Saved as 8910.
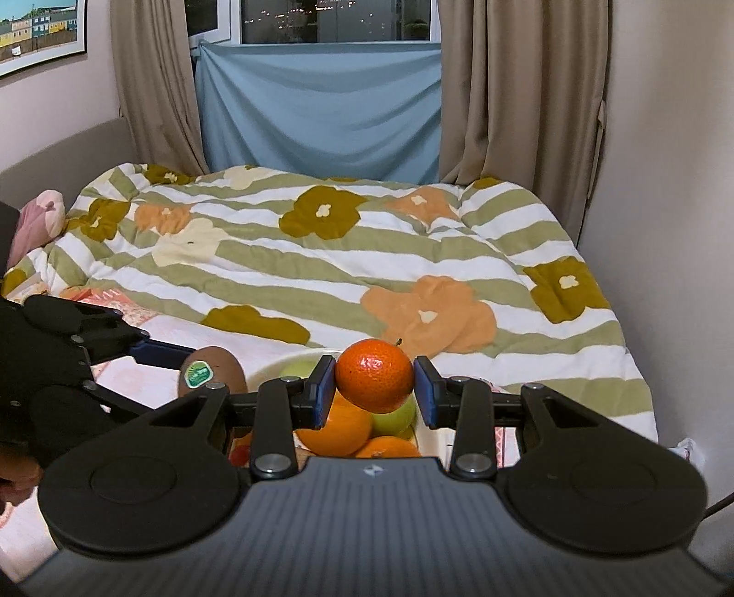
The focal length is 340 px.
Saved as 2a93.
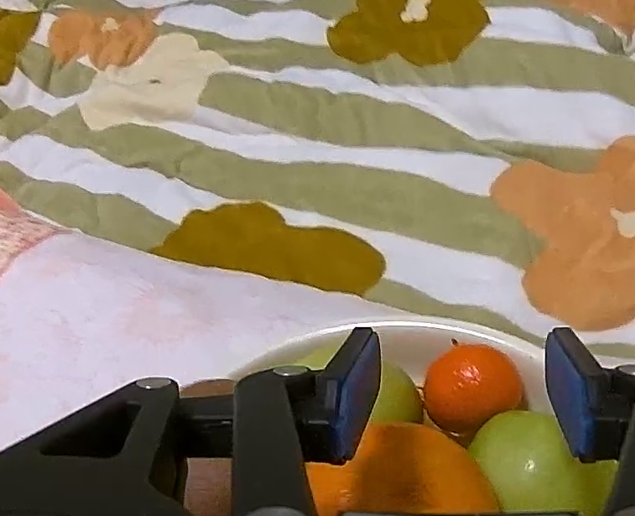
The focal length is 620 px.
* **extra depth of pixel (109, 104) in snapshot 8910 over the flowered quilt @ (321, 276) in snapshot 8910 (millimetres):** 380
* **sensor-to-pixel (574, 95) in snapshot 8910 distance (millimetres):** 963
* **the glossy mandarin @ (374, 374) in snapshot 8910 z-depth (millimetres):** 123
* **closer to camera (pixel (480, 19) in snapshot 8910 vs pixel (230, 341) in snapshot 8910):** pixel (230, 341) in snapshot 8910
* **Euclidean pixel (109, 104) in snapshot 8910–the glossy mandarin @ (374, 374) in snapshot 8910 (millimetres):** 1926
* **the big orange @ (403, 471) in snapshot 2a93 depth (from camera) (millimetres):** 164
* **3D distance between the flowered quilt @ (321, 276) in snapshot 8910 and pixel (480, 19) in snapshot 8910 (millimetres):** 945
